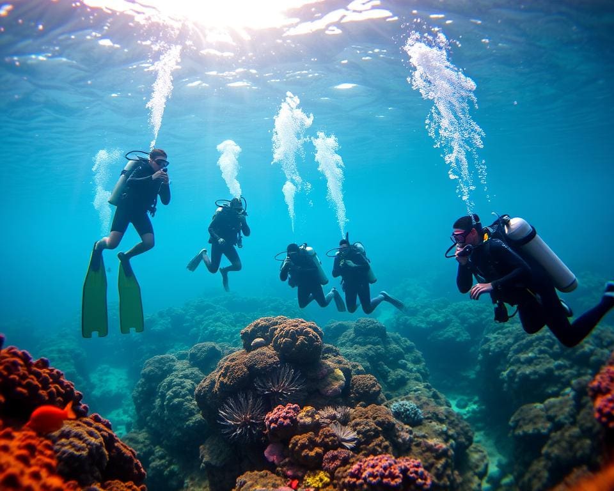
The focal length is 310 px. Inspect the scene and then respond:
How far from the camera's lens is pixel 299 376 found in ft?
17.7

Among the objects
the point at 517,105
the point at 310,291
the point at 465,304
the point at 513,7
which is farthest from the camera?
the point at 517,105

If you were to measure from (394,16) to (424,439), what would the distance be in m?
14.6

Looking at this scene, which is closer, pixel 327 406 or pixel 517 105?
pixel 327 406

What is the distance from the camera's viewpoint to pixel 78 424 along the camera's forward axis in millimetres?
3238

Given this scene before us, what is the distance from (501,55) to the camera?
15805mm

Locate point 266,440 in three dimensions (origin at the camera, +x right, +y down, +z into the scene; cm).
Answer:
(-62, 297, 466)

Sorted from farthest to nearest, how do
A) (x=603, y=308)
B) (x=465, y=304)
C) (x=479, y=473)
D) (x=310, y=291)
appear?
(x=465, y=304) > (x=310, y=291) > (x=479, y=473) > (x=603, y=308)

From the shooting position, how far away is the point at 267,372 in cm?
530

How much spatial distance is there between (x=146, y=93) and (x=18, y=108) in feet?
24.1

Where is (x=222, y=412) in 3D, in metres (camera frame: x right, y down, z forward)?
(-1.36, 2.71, 4.96)

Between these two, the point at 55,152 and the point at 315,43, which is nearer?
the point at 315,43

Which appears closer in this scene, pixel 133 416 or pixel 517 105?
pixel 133 416

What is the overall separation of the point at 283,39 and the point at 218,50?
328 centimetres

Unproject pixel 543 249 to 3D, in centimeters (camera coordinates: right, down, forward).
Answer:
(353, 6, 457)

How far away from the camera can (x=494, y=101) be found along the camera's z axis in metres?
21.8

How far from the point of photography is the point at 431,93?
20484 millimetres

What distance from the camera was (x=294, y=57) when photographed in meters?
15.4

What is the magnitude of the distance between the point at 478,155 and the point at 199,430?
43.0m

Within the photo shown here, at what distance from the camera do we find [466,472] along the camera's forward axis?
5262 millimetres

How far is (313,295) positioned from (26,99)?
19.8 meters

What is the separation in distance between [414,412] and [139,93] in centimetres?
2089

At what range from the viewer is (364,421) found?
441 cm
